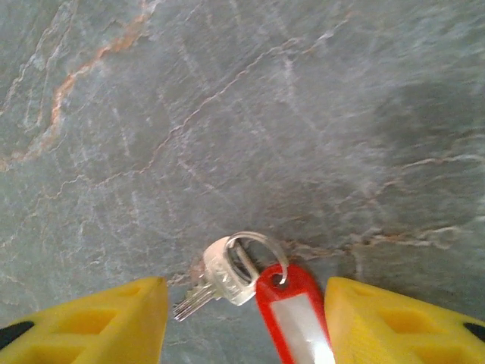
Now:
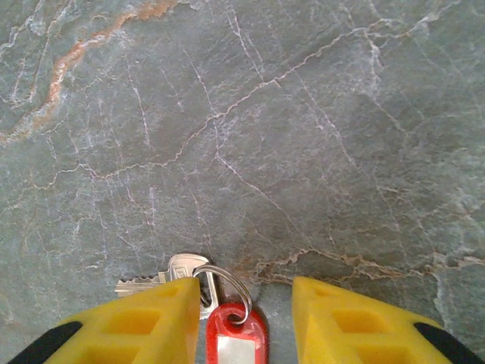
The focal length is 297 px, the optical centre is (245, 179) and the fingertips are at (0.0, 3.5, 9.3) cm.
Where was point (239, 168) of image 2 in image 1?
[197, 171]
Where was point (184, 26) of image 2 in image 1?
[146, 55]
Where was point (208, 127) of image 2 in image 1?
[170, 137]
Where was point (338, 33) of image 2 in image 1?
[259, 53]
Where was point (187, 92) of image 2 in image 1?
[153, 109]
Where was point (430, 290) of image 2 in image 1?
[352, 267]
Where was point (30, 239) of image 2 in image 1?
[47, 241]
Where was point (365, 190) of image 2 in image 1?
[293, 183]
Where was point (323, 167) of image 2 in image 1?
[259, 166]
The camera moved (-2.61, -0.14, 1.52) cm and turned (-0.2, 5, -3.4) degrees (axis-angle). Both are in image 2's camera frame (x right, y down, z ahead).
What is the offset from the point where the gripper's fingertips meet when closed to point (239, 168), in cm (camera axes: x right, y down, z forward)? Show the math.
In image 1: (197, 171)
Lens distortion: small
Without the rotation = (197, 171) rotated by (0.2, -5, 3.4) degrees = (171, 166)
Disparity in x = 171 - 239 = -68 px
Pixels from centre = 171 - 245 = -74 px
Depth = (focal length · move right - pixels from centre · move ahead) / disparity = (297 · (-2.61) - (-74) · 1.52) / (-68) = (-775.17 - (-112.48)) / (-68) = -662.69 / (-68) = 9.7 cm
Right of the camera = (x - centre x) · depth / focal length = (239 - 245) · 9.7 / 297 = -0.2 cm
Down from the camera = (y - centre y) · depth / focal length = (168 - 179) · 9.7 / 297 = -0.4 cm
From the fingertips = (right, down, depth) - fingertips = (-0.2, -0.4, 9.7) - (0.0, 3.5, 9.3) = (-0.2, -3.9, 0.4) cm
Between the fingers? no
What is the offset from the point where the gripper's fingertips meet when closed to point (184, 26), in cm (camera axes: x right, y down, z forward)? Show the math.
In image 1: (146, 55)
Lens distortion: small
Without the rotation = (146, 55) rotated by (0.2, -5, 3.4) degrees = (124, 43)
Disparity in x = 124 - 184 = -60 px
Pixels from centre = 124 - 245 = -121 px
Depth = (focal length · move right - pixels from centre · move ahead) / disparity = (297 · (-2.61) - (-121) · 1.52) / (-60) = (-775.17 - (-183.92)) / (-60) = -591.25 / (-60) = 9.9 cm
Right of the camera = (x - centre x) · depth / focal length = (184 - 245) · 9.9 / 297 = -2.0 cm
Down from the camera = (y - centre y) · depth / focal length = (26 - 179) · 9.9 / 297 = -5.1 cm
From the fingertips = (right, down, depth) - fingertips = (-2.0, -5.1, 9.9) - (0.0, 3.5, 9.3) = (-2.0, -8.6, 0.6) cm
Between the fingers? no
